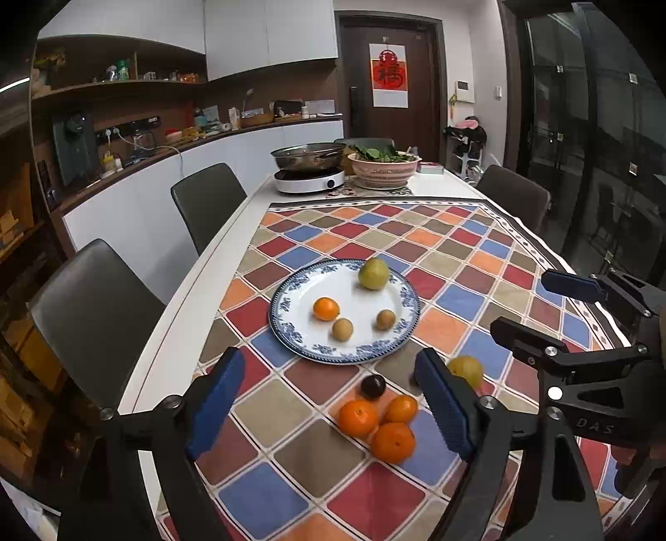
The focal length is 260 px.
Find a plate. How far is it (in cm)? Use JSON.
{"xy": [410, 329], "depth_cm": 31.7}
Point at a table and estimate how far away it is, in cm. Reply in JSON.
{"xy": [182, 291], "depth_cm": 44.0}
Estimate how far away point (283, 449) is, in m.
0.217
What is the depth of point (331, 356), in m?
0.294
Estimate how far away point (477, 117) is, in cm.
164.4
